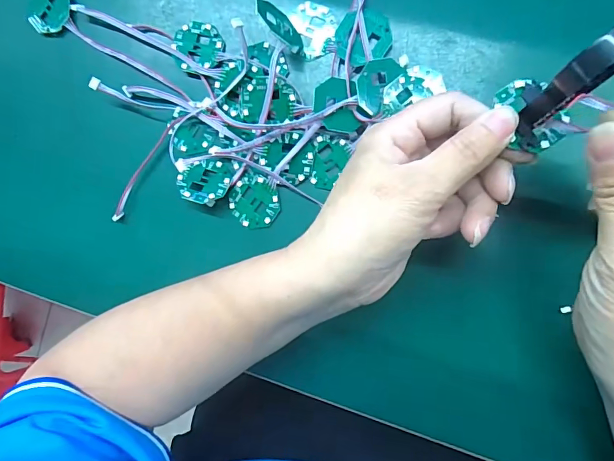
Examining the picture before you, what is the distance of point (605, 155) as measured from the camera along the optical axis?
15.9 centimetres

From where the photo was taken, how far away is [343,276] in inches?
7.26

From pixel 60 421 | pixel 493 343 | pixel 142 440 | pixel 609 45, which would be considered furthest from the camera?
pixel 493 343

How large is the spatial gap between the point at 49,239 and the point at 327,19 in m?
0.545

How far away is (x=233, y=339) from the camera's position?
21.1 centimetres

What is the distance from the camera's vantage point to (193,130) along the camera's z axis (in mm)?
289

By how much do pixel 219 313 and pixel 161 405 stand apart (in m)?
0.072

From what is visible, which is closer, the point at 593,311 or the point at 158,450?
the point at 593,311

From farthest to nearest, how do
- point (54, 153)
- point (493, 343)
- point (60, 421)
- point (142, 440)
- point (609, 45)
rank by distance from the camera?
point (54, 153), point (493, 343), point (142, 440), point (60, 421), point (609, 45)

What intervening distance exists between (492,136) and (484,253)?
106mm

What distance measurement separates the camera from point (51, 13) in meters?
0.299

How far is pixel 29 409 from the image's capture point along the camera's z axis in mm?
215

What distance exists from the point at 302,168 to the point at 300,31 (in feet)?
0.293

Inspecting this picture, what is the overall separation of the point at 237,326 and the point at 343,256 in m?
0.067

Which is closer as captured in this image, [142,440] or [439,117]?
[439,117]

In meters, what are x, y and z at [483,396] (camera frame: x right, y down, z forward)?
(0.112, 0.105, 0.264)

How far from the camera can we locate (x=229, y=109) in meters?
0.275

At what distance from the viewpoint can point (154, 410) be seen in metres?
0.240

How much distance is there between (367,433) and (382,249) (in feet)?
0.776

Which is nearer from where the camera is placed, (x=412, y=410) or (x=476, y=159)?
(x=476, y=159)

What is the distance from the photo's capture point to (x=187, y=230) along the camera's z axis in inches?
25.56

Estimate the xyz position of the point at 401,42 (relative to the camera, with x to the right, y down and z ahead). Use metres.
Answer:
(0.059, -0.118, 0.262)

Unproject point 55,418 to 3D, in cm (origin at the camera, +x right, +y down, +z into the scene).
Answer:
(-12.6, 9.4, 20.9)
